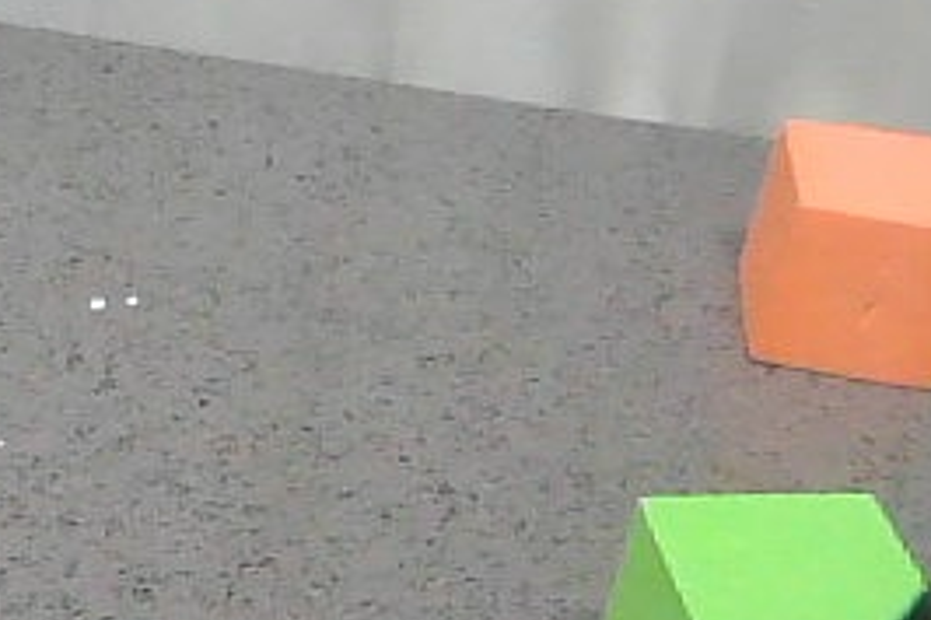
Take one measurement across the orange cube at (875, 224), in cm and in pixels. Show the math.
True size ≈ 8.2 cm
Endpoints: (850, 376), (891, 131)
Size in pixels = √((891 - 850)² + (376 - 131)²) = 248 px
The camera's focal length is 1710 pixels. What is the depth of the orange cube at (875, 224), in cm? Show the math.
Distance from the camera = focal length × true size / size in pixels = 1710 × 8.2 / 248 = 56.5 cm
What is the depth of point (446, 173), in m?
0.64
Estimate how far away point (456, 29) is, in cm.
68.6
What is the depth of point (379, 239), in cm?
60.3
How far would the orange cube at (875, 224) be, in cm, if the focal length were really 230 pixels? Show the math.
Distance from the camera = focal length × true size / size in pixels = 230 × 8.2 / 248 = 7.6 cm
